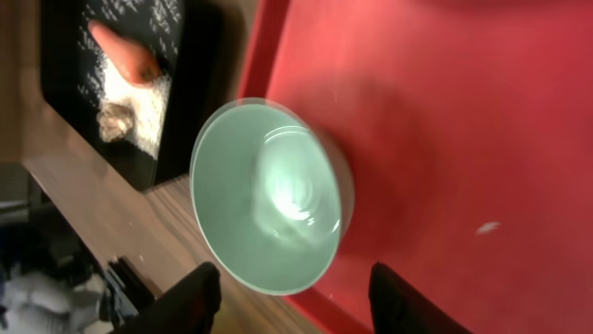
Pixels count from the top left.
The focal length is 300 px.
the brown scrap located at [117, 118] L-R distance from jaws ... 192 millimeters to the left
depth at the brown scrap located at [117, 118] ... 322 millimeters
